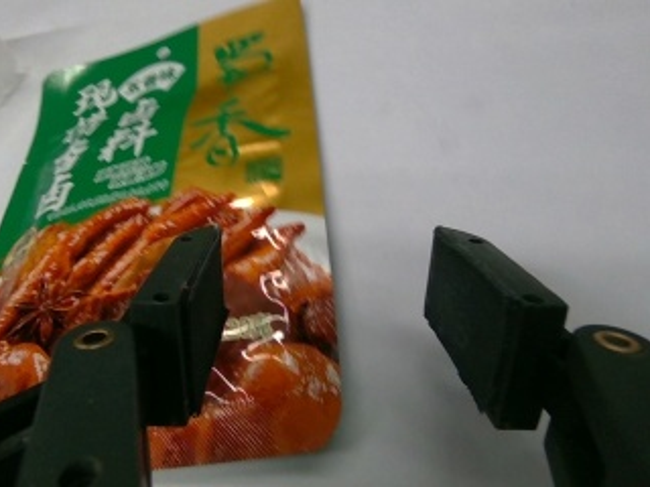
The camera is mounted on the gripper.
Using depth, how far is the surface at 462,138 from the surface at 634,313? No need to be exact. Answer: Approximately 8 cm
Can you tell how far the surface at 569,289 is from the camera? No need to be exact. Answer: Approximately 12 cm
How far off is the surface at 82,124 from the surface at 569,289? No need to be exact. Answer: Approximately 23 cm
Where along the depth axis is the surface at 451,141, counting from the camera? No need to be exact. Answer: Approximately 16 cm
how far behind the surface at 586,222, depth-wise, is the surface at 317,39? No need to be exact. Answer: Approximately 9 cm
